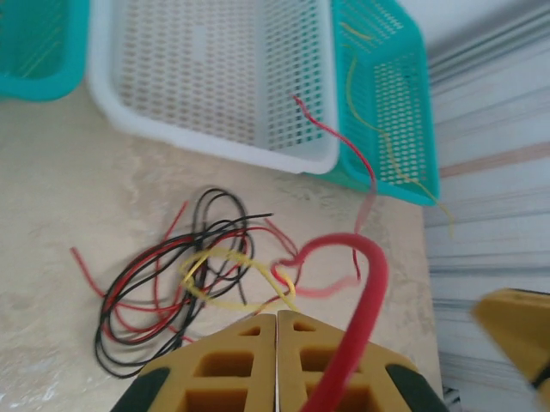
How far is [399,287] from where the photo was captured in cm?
62.5

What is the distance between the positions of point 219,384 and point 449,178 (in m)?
0.824

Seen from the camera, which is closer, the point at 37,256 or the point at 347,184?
the point at 37,256

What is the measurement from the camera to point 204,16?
0.422 m

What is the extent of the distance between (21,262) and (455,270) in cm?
77.3

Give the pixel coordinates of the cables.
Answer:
(191, 271)

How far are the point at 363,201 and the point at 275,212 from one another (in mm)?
211

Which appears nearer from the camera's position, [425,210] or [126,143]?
[126,143]

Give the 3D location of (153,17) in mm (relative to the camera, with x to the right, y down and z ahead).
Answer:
(-134, -211, 375)

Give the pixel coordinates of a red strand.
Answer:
(331, 133)

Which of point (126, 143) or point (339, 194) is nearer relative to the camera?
point (126, 143)

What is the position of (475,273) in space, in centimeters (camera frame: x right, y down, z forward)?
(43.3, 14.8, 70.4)

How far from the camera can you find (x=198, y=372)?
6.5 cm

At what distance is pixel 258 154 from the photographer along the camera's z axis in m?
0.313

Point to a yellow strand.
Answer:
[381,130]

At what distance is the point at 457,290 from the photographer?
2.388 ft

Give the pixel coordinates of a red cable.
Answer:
(375, 283)

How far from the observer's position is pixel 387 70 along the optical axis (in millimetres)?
651

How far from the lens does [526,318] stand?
0.668 feet

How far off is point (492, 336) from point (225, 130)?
334 mm

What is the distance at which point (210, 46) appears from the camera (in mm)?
420
